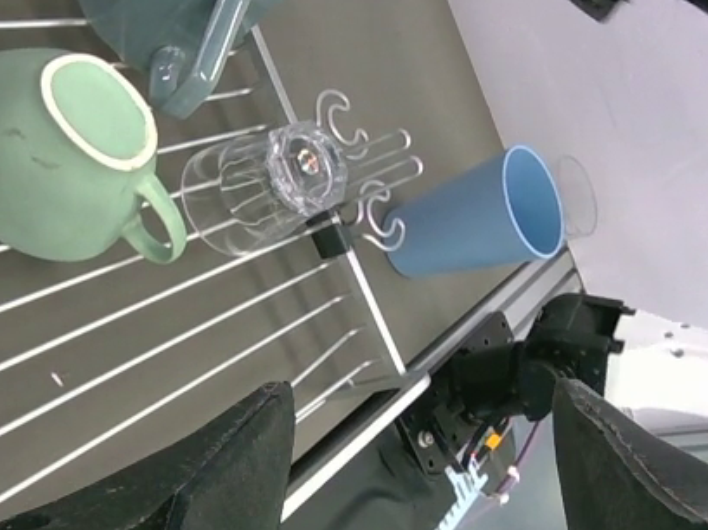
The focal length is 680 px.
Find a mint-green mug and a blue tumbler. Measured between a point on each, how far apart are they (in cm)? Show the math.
Mint-green mug: at (40, 139), depth ≈ 25.4 cm
Blue tumbler: at (495, 213), depth ≈ 48.1 cm
Offset across the image ≈ 19.9 cm
Depth offset = 48.1 - 25.4 = 22.7 cm
Straight-line distance = √(offset across the image² + depth offset²) = √(19.9² + 22.7²) = 30.2 cm
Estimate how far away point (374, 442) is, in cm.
50.3
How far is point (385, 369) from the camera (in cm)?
47.4
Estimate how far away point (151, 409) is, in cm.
37.0
